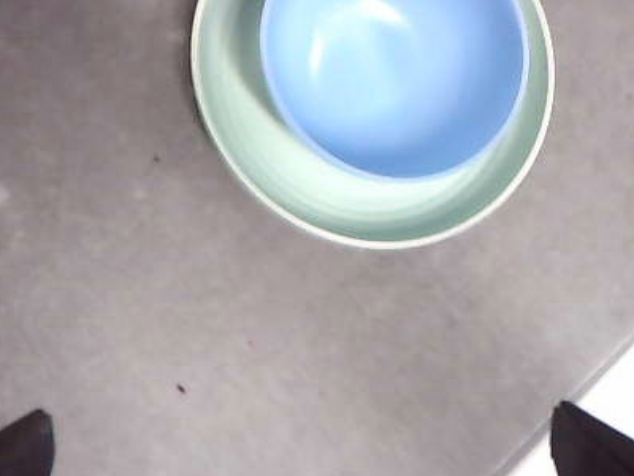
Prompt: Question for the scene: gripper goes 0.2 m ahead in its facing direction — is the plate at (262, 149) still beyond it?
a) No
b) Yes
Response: b)

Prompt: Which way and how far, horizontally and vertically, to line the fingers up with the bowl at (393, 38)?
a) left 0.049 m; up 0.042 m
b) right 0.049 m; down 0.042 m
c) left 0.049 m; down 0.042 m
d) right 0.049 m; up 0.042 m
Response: d)

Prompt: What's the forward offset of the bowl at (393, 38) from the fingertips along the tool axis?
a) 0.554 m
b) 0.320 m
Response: b)

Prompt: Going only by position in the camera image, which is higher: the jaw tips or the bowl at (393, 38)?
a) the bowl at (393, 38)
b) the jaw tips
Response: a)

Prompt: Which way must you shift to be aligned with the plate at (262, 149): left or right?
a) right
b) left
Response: b)

